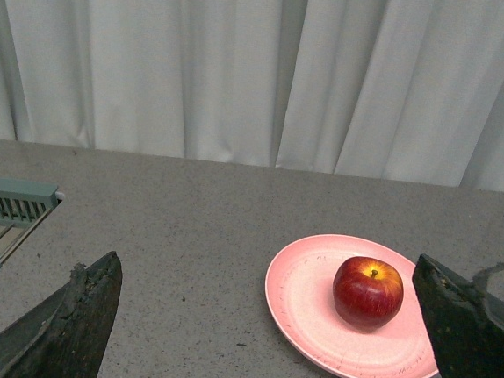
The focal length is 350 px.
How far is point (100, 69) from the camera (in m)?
0.69
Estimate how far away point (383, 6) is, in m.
0.58
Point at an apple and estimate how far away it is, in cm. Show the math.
Position in the image: (368, 291)
Edges: (358, 328), (376, 258)
Size in the image = sqrt((376 - 358)^2 + (328 - 258)^2) = 72 px
True size ≈ 8.3 cm
Depth = focal length * true size / size in the image = 350 * 8.3 / 72 = 40.3 cm
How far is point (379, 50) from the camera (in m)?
0.60
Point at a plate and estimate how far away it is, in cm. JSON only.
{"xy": [393, 355], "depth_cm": 39.0}
